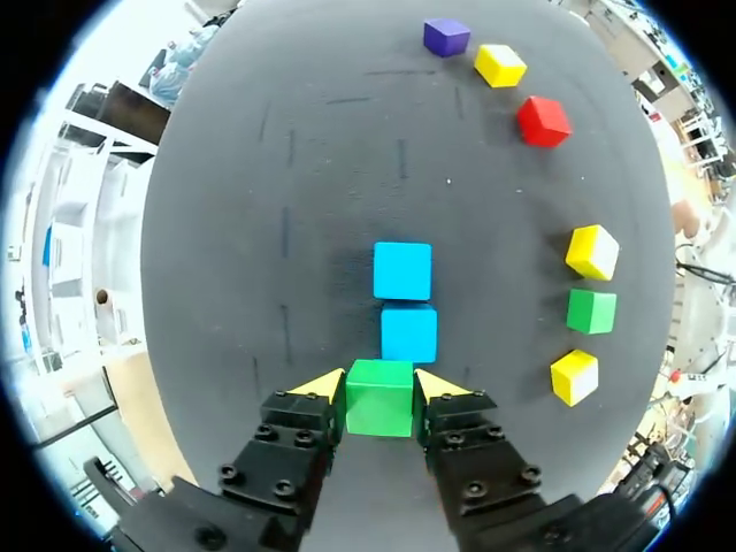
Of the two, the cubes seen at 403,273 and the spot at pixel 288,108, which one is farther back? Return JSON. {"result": "spot at pixel 288,108"}
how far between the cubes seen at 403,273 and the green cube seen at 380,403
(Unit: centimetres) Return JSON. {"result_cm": 7}
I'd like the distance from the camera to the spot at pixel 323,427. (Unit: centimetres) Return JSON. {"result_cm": 7}
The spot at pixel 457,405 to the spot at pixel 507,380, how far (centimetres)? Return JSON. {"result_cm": 11}
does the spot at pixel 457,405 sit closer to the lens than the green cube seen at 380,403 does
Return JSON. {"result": true}
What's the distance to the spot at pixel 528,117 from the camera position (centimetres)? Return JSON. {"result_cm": 13}
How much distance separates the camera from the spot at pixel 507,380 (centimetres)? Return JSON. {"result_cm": 15}
